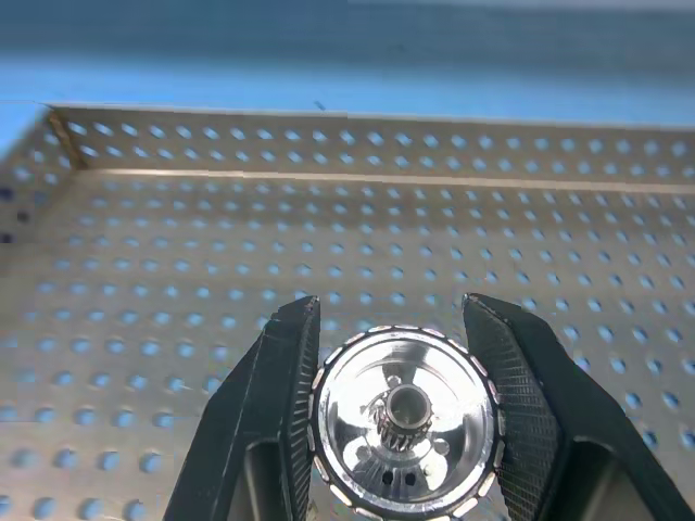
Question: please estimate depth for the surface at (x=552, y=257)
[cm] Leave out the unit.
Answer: 22.8

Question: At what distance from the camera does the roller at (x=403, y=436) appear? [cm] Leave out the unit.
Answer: 7.6

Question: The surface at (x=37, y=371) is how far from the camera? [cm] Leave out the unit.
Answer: 17.9

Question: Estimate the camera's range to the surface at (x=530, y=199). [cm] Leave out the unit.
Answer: 25.5

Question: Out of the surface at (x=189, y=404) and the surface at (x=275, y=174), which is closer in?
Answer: surface at (x=189, y=404)

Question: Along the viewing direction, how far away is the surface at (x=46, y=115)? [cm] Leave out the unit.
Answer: 23.5

